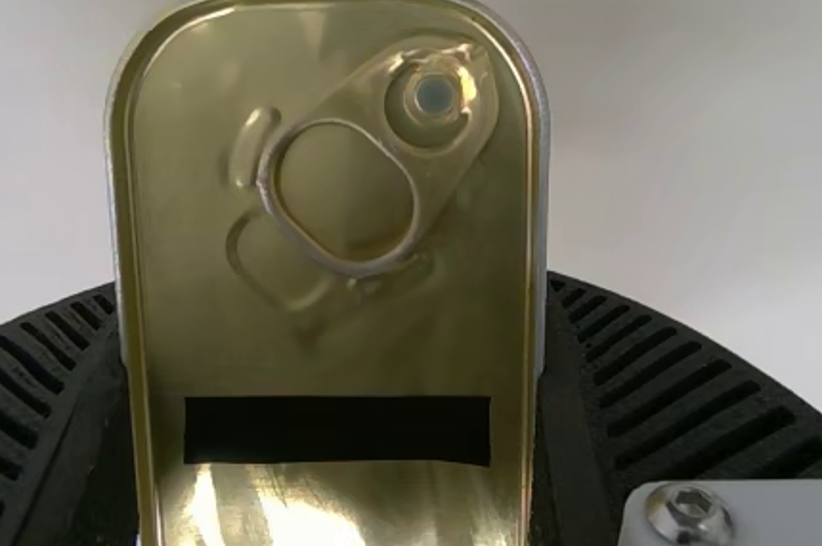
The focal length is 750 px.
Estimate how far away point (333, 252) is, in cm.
9.1
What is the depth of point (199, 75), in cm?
9.0
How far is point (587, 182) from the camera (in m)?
0.196
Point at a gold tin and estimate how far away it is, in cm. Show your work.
Pixel: (329, 149)
Endpoints: (125, 347), (540, 340)
Size in pixels = sqrt((540 - 125)**2 + (347 - 340)**2) = 415 px
Real size ~ 5.1 cm
Distance = focal length * real size / size in pixels = 750 * 5.1 / 415 = 9.2 cm
